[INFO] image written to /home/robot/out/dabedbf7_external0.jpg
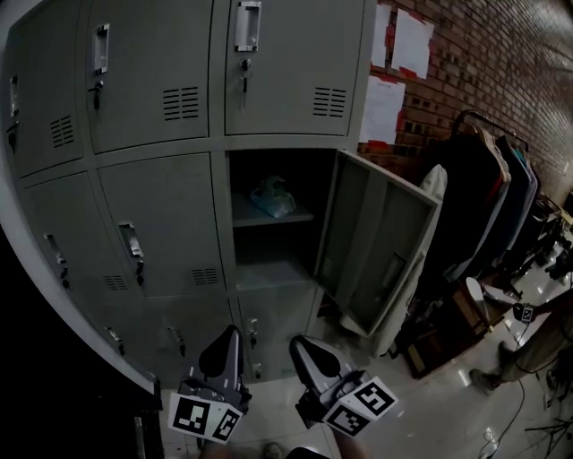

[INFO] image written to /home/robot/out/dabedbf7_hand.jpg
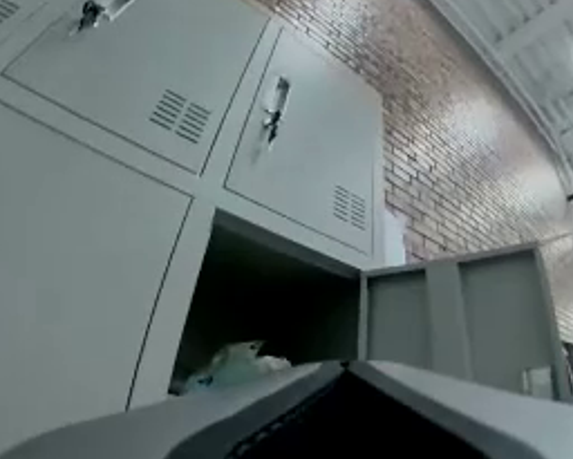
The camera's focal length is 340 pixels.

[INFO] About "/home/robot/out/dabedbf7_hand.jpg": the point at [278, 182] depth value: 47.2 cm.
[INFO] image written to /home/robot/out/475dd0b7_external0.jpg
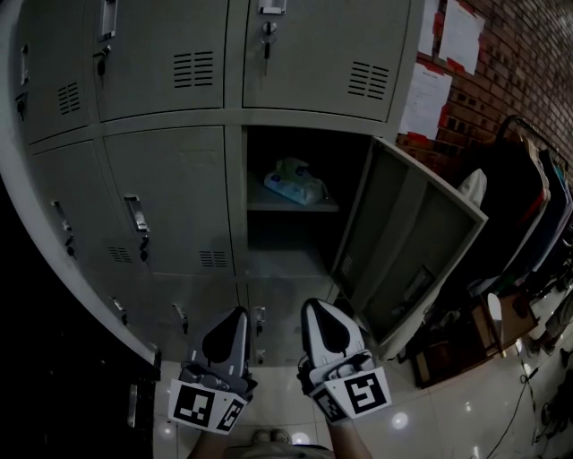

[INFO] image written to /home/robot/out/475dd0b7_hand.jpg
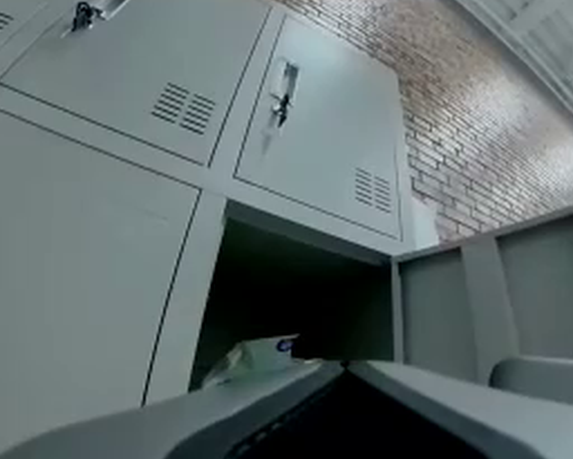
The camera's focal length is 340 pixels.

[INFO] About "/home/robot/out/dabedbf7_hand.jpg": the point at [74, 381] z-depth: 26.4 cm.
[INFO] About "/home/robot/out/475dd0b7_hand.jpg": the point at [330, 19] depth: 147.5 cm.
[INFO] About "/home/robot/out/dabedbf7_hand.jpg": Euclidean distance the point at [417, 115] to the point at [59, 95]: 180.7 cm.
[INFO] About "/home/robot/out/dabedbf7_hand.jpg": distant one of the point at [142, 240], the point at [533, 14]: The point at [533, 14].
